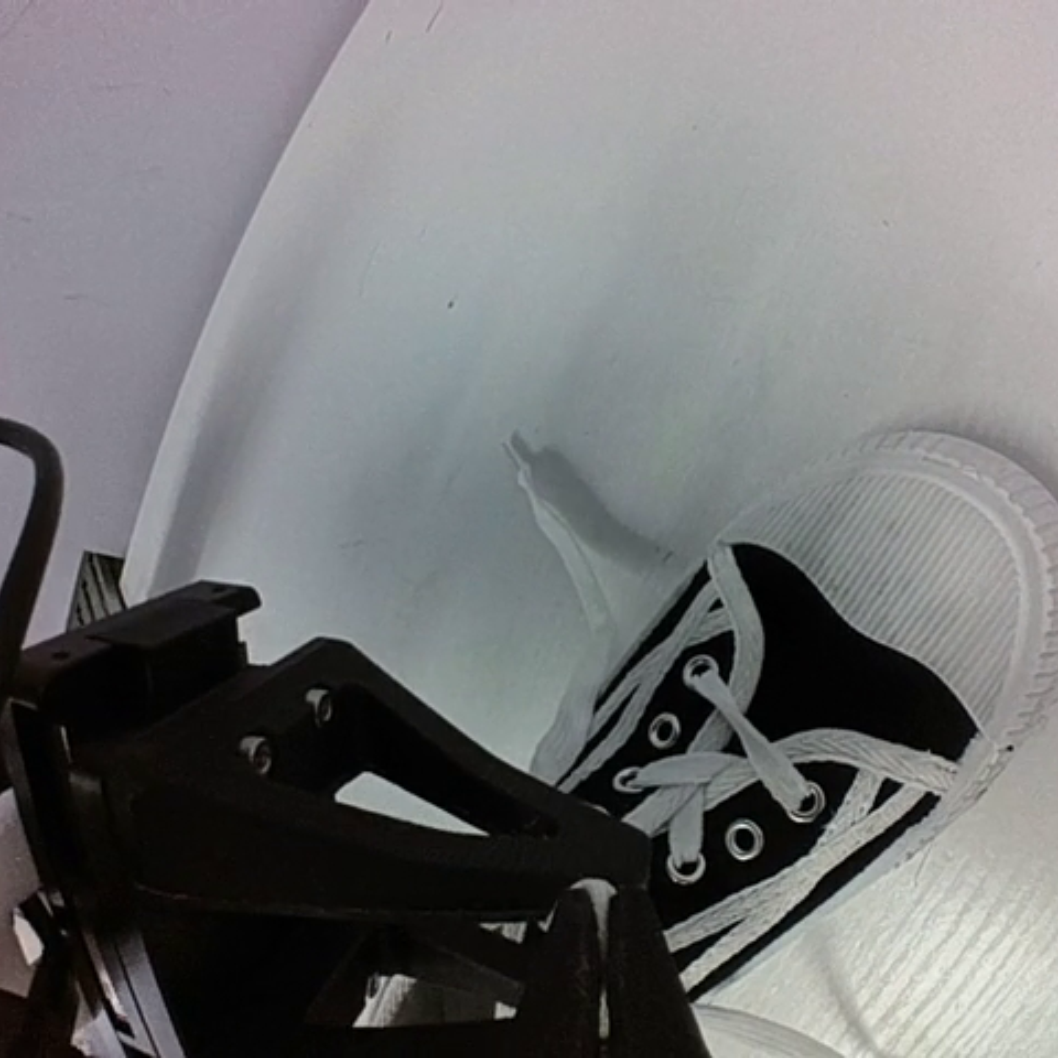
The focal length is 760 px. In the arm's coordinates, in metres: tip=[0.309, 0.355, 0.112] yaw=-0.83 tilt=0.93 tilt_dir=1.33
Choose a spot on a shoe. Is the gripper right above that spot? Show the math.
Shoe: pixel (856, 660)
Going straight down, the gripper lands at: (806, 845)
Error right in the picture ≈ 0.010 m
Error up in the picture ≈ 0.039 m
Picture right, in the arm's axes = (cos(yaw), sin(yaw)) = (cos(-0.83), sin(-0.83)) = (0.675, -0.738)
Picture up, in the arm's axes = (-sin(yaw), cos(yaw)) = (0.738, 0.675)
Move = error right × picture right + error up × picture up = 0.010 × (0.675, -0.738) + 0.039 × (0.738, 0.675) = (0.036, 0.019) m
New position = tip + move = (0.309, 0.355) + (0.036, 0.019) = (0.345, 0.374) m
Length of the move = √(0.036² + 0.019²) = 0.041 m
Lined up (within 0.02 m)? 0.041 ≥ 0.02, so no
